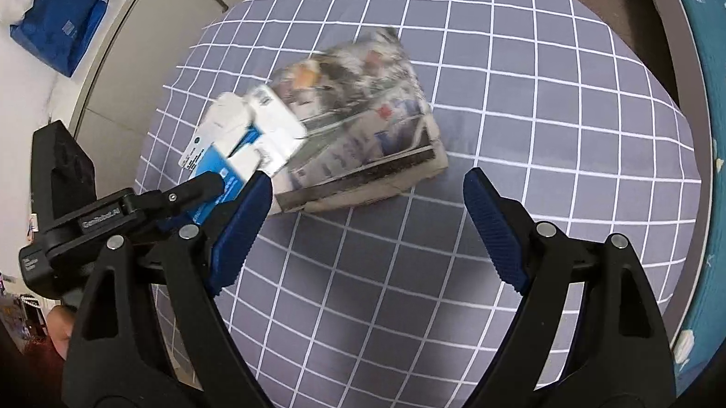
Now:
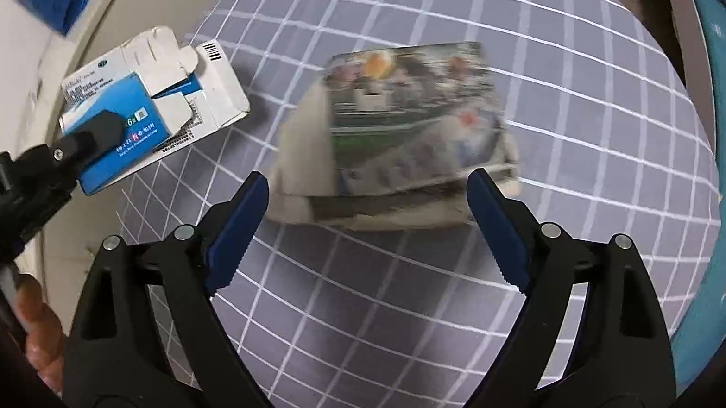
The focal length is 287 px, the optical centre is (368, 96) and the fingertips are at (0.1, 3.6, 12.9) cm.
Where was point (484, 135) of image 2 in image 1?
[403, 123]
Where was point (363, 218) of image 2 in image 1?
[312, 203]
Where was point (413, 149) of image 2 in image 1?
[344, 143]
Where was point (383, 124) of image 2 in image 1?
[318, 126]
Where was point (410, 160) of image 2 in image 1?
[344, 153]
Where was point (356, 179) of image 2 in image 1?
[304, 176]
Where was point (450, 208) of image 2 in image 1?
[385, 186]
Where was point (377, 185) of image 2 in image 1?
[321, 177]
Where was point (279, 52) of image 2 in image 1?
[248, 73]
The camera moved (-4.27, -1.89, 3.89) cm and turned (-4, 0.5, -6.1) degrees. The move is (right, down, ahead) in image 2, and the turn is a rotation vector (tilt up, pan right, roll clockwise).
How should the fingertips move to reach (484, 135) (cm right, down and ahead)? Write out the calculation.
In image 1: (403, 123)
Lens distortion: too large to triangulate
Estimated depth ≈ 14.6 cm
Right of the camera ≈ 6.3 cm
Down from the camera ≈ 2.1 cm
From the fingertips = (right, down, depth) − fingertips = (6.3, 2.1, 14.6) − (0.1, 3.6, 12.9) = (6.2, -1.5, 1.7) cm
Between the fingers? no
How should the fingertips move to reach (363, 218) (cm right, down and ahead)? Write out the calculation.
In image 1: (312, 203)
Lens distortion: small
With the camera's turn undone = (312, 203) rotated by (4, -0.5, 6.1) degrees = (301, 174)
Parallax in x = 301 − 363 = -62 px
Pixels from centre = 301 − 368 = -67 px
Depth = (focal length × move right − pixels from centre × move ahead) ÷ parallax = (287 × (-4.27) − (-67) × 3.89) ÷ (-62) = (-1225.49 − (-260.63)) ÷ (-62) = -964.86 ÷ (-62) = 15.6 cm
Right of the camera ≈ -0.3 cm
Down from the camera ≈ 7.1 cm
From the fingertips = (right, down, depth) − fingertips = (-0.3, 7.1, 15.6) − (0.1, 3.6, 12.9) = (-0.4, 3.5, 2.7) cm
Between the fingers? no
